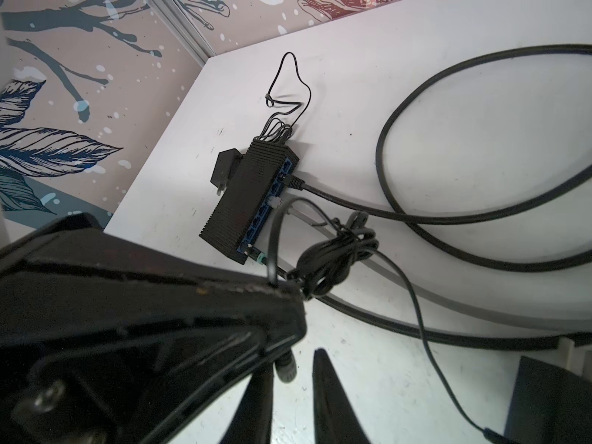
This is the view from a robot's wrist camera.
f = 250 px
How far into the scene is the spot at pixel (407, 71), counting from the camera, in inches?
Somewhere near 11.3 in.
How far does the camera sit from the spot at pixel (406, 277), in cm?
About 20.2 cm.
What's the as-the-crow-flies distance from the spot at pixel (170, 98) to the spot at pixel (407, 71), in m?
Approximately 0.601 m.
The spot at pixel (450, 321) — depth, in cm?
17.8 cm.
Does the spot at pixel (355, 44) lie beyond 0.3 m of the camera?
yes
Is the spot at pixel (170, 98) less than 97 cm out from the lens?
yes
